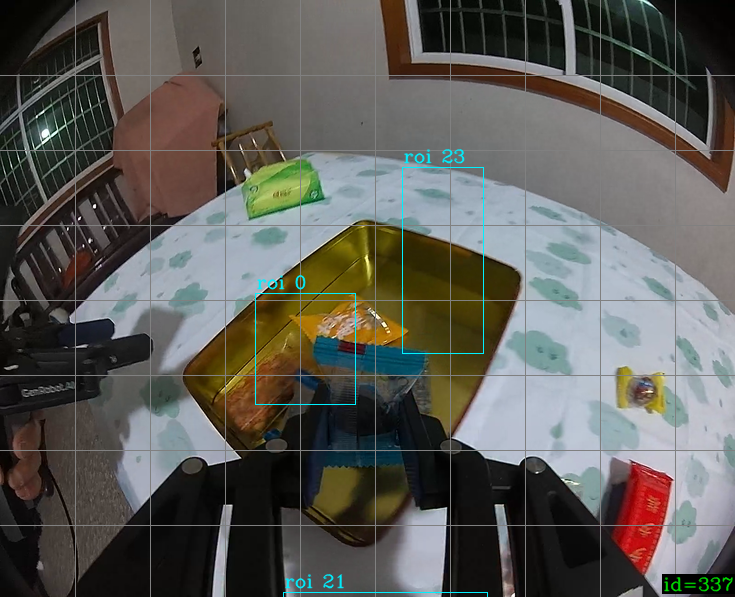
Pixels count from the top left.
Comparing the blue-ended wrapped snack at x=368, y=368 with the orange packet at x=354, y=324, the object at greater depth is the orange packet.
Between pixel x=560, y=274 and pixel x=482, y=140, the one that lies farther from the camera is pixel x=482, y=140.
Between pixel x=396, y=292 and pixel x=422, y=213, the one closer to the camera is pixel x=396, y=292.
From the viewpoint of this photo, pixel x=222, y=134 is 65.4 inches away.
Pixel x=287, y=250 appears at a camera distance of 13.9 inches.
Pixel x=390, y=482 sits 6.4 inches from the camera.
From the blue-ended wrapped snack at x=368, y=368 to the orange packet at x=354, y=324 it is 4.7 inches.
